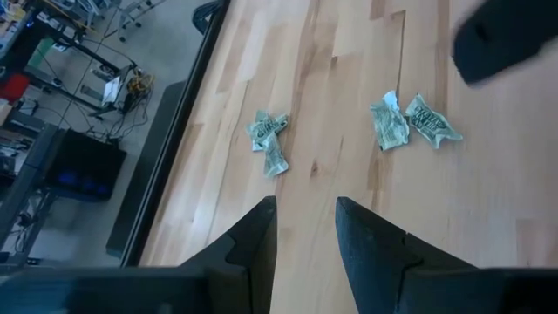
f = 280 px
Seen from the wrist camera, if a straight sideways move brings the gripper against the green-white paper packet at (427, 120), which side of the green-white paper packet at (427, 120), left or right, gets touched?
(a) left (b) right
(a)
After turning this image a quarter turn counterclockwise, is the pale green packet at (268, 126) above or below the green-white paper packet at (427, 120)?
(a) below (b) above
(a)
